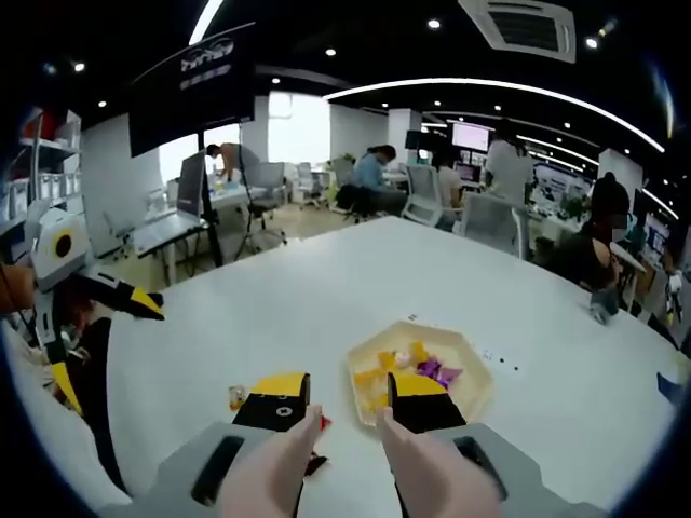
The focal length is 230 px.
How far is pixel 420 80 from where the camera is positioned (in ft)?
9.226

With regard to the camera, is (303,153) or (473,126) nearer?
(473,126)

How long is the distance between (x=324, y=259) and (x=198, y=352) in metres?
0.423

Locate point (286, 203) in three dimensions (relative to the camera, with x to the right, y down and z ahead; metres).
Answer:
(-1.358, -1.379, 4.702)

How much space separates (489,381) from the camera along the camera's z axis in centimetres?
25.2

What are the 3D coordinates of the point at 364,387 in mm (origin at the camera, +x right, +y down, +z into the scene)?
(19, 156, 265)

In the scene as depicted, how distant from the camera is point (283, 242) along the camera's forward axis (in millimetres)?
2631

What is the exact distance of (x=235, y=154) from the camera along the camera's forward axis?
2751 mm

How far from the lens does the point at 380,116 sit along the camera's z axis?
18.983ft

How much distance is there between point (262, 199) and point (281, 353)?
2498 millimetres

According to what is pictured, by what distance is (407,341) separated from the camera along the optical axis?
362 millimetres

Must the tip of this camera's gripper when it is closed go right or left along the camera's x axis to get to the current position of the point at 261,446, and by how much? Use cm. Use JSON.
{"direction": "left", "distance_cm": 3.5}

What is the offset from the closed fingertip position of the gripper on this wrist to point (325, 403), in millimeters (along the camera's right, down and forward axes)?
(-43, 127, 139)

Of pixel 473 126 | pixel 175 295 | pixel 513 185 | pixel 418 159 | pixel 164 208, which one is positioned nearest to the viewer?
pixel 175 295

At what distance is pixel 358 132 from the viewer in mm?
5565

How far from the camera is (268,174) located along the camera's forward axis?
2.657 meters

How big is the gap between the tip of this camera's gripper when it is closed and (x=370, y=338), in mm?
217

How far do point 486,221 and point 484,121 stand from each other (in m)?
5.592

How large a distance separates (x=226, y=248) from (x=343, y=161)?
69.47 inches

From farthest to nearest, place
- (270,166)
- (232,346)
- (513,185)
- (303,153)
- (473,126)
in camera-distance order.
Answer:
(303,153) > (270,166) > (473,126) > (513,185) > (232,346)

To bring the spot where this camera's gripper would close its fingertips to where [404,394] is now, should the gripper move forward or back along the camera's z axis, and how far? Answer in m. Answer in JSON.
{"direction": "back", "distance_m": 0.046}

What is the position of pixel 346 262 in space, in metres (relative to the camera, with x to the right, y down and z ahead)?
(-0.009, -0.012, 0.639)

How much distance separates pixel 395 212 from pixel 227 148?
255.8cm

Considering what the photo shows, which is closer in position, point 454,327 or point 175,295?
point 454,327

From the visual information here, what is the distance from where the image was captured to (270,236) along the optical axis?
9.034 ft

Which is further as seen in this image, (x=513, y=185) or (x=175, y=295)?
(x=513, y=185)

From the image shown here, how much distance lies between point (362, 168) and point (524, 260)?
1.995 metres
